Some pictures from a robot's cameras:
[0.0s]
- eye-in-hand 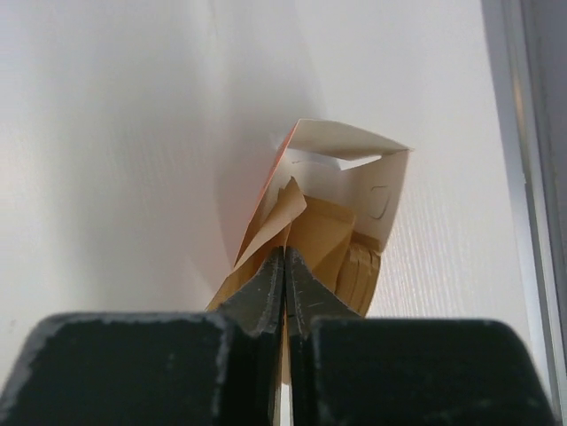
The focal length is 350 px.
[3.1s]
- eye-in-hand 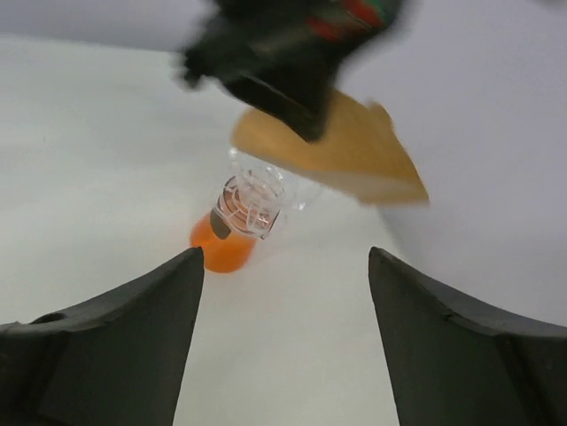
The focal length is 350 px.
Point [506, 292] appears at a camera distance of 53.8 cm.
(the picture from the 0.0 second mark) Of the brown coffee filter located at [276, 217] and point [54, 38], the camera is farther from point [54, 38].
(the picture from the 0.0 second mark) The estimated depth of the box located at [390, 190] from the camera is 17.1 cm.
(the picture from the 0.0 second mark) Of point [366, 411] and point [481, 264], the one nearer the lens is point [366, 411].
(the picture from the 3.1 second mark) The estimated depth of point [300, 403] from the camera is 44.0 cm.
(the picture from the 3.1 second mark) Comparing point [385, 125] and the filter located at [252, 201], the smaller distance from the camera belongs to point [385, 125].
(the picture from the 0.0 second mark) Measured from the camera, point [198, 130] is 26.2 cm away.
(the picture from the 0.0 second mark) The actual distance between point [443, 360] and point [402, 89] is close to 28.4 cm.
